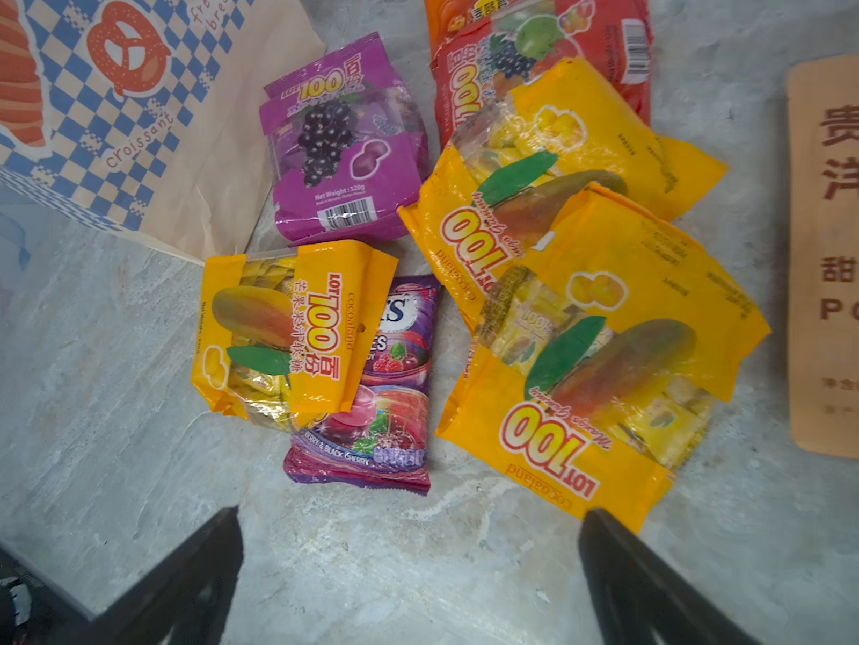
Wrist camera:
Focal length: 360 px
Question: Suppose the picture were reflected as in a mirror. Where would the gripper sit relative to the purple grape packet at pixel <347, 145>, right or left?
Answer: left

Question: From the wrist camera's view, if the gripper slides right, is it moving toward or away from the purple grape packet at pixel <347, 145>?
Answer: away from

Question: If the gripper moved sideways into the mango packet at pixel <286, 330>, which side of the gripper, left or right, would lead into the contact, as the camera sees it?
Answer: left

